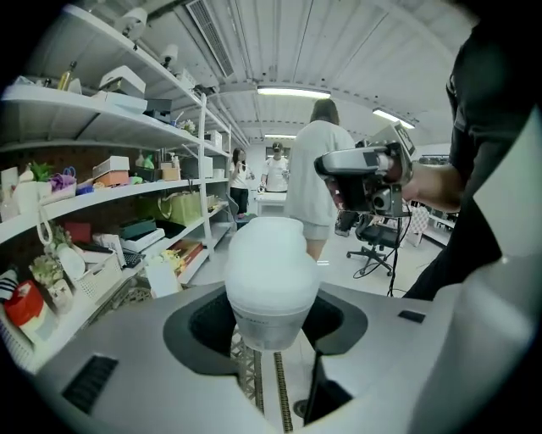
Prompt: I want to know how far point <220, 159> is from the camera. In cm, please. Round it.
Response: It's about 207 cm away.

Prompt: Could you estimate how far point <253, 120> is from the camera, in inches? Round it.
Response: I'd say 134 in.

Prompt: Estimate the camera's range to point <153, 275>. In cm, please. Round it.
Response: It's 30 cm away.

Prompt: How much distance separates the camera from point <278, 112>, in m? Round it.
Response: 2.86 m.

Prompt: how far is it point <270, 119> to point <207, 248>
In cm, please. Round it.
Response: approx 395 cm

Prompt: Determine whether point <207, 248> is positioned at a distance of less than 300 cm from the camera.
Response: yep

